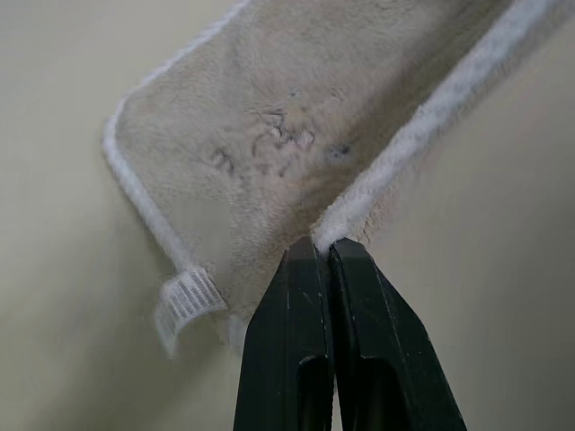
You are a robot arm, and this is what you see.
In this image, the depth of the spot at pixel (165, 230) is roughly 6 inches.
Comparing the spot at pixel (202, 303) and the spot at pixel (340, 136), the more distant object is the spot at pixel (340, 136).
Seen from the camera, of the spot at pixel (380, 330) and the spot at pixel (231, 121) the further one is the spot at pixel (231, 121).
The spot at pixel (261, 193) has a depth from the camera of 5 inches.
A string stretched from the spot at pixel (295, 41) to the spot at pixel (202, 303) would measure 5 inches.
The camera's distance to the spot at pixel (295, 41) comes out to 6 inches.
